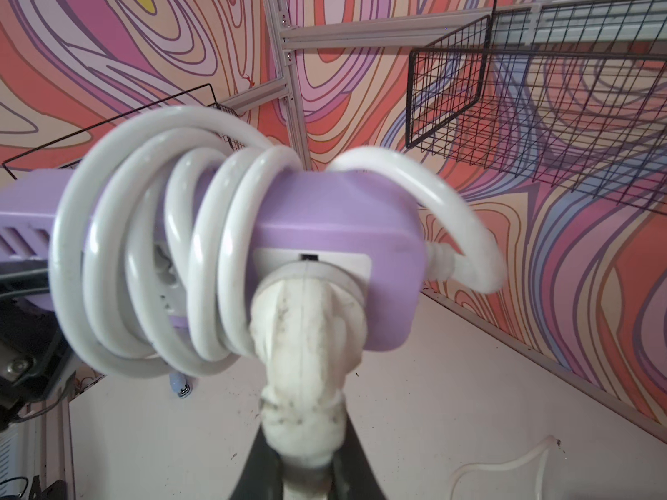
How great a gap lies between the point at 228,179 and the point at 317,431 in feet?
0.204

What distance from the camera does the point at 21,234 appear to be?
0.085 metres

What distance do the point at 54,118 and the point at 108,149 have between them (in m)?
0.535

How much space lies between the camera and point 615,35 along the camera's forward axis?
11.37 inches

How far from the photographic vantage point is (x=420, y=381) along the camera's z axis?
1.673 feet

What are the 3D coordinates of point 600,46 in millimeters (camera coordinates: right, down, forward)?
(268, -194, 318)

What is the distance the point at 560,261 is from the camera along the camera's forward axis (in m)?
0.473

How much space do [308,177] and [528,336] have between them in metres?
0.633

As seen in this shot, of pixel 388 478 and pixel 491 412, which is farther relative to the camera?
pixel 491 412

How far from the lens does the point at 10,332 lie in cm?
11.3

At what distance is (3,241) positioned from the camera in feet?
0.288

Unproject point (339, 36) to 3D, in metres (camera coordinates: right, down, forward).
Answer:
(0.008, -0.349, 0.495)

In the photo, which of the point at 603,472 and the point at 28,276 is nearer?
the point at 28,276

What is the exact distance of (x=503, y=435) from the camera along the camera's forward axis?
0.449 m

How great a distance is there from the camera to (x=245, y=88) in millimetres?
596

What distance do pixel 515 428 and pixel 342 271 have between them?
0.524m

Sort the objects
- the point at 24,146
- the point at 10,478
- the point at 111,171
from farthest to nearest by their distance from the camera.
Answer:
the point at 10,478 → the point at 24,146 → the point at 111,171
